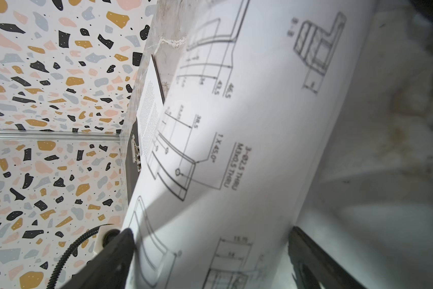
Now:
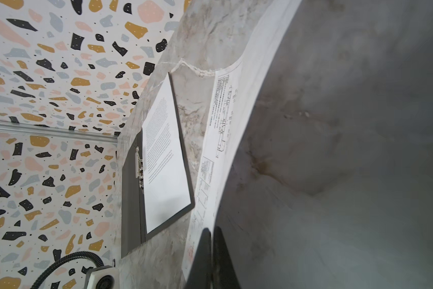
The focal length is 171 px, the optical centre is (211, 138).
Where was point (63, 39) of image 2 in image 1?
[50, 38]
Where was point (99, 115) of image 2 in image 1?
[98, 114]
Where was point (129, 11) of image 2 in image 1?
[108, 0]
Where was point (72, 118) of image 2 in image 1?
[73, 120]
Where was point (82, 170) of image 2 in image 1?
[89, 169]
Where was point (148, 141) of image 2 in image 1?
[142, 127]
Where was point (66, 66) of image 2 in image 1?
[58, 66]
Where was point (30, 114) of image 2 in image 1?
[34, 120]
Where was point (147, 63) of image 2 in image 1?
[134, 53]
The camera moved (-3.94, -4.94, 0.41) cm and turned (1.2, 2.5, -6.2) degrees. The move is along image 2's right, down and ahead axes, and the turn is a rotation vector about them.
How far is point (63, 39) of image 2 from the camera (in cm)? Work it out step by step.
In image 1: (50, 38)
Lens distortion: small, but non-square pixels can throw off triangulation
Depth ≈ 45.5 cm
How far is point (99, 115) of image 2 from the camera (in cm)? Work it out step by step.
In image 1: (98, 114)
Lens distortion: small
With the camera's turn undone = (98, 114) rotated by (-1.2, -2.5, 6.2) degrees = (91, 104)
Disparity in y = 104 - 115 = -11 px
Pixels from centre = 104 - 138 = -34 px
Depth = (focal length · move down - pixels from centre · move ahead) / disparity = (171 · (-4.94) - (-34) · 0.41) / (-11) = (-844.74 - (-13.94)) / (-11) = -830.8 / (-11) = 75.5 cm
